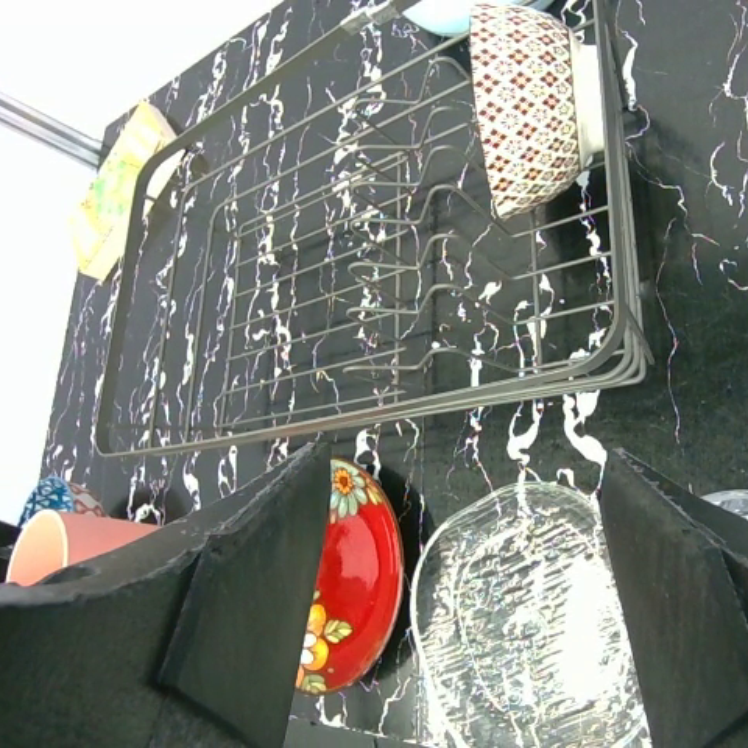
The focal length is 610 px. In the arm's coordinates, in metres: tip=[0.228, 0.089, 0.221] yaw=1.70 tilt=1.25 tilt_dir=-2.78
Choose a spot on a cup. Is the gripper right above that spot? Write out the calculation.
Cup: pixel (70, 546)
Spot straight below the gripper: (692, 518)
Gap right in the picture ≈ -0.379 m
Gap up in the picture ≈ -0.009 m
Picture right, in the arm's axes = (cos(yaw), sin(yaw)) = (cos(1.70), sin(1.70)) = (-0.129, 0.992)
Picture up, in the arm's axes = (-sin(yaw), cos(yaw)) = (-0.992, -0.129)
Move = gap right * picture right + gap up * picture up = -0.379 * (-0.129, 0.992) + (-0.009) * (-0.992, -0.129) = (0.058, -0.375) m
Target = tip + move = (0.228, 0.089) + (0.058, -0.375) = (0.286, -0.286) m
Length of the move = sqrt(0.058^2 + (-0.375)^2) = 0.379 m
Lined up (within 0.02 m)? 0.379 >= 0.02, so no
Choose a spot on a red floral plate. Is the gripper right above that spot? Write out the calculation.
Red floral plate: pixel (360, 575)
Spot straight below the gripper: (692, 518)
Gap right in the picture ≈ -0.221 m
Gap up in the picture ≈ -0.028 m
Picture right, in the arm's axes = (cos(yaw), sin(yaw)) = (cos(1.70), sin(1.70)) = (-0.129, 0.992)
Picture up, in the arm's axes = (-sin(yaw), cos(yaw)) = (-0.992, -0.129)
Move = gap right * picture right + gap up * picture up = -0.221 * (-0.129, 0.992) + (-0.028) * (-0.992, -0.129) = (0.056, -0.216) m
Target = tip + move = (0.228, 0.089) + (0.056, -0.216) = (0.284, -0.127) m
Length of the move = sqrt(0.056^2 + (-0.216)^2) = 0.223 m
Lined up (within 0.02 m)? 0.223 >= 0.02, so no
